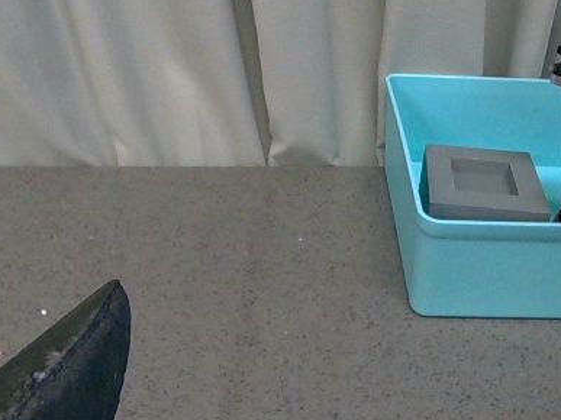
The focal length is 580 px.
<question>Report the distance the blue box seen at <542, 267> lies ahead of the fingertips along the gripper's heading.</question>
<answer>247 mm</answer>
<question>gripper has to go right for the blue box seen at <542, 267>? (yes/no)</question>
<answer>yes</answer>
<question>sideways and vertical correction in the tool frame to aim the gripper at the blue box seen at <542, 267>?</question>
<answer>right 156 mm, down 187 mm</answer>
